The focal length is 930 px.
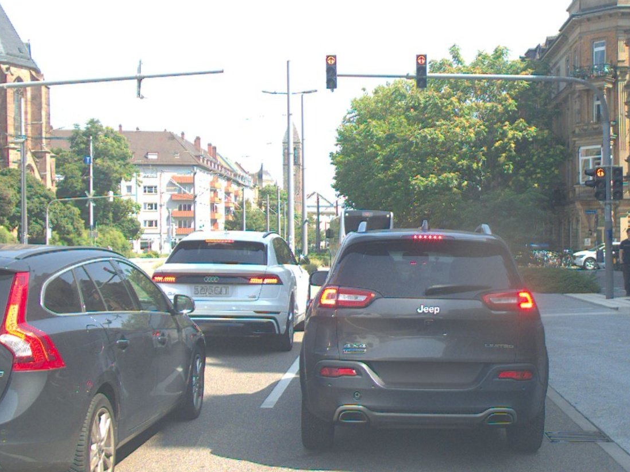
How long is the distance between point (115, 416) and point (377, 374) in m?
1.99

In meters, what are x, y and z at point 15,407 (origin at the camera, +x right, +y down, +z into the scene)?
(-1.50, 0.82, 4.82)

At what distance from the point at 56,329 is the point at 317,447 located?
1.98m

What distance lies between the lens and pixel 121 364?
523 cm

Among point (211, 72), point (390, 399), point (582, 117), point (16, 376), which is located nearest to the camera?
point (16, 376)

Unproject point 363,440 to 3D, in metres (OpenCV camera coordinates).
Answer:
(0.33, 1.33, 6.34)

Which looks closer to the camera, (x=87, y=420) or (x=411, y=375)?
(x=87, y=420)

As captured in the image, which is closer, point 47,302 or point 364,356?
point 47,302

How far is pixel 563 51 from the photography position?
6861cm

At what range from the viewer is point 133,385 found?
20.6 ft

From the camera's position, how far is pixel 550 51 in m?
71.4

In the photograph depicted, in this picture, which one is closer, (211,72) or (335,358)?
(335,358)

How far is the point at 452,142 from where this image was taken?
65.4m

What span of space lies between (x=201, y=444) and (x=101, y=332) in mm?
2104

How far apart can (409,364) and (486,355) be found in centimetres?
53

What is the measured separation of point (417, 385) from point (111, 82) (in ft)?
61.4

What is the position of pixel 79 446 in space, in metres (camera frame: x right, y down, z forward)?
(-1.23, 1.06, 5.01)

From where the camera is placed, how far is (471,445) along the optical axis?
6.49 meters

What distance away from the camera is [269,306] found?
12.6 meters

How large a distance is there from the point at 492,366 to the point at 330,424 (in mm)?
1312

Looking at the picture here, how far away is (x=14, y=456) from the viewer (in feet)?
15.6

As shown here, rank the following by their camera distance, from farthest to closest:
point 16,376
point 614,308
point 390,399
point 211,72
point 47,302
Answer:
point 211,72
point 614,308
point 390,399
point 47,302
point 16,376

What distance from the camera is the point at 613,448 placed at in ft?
22.1
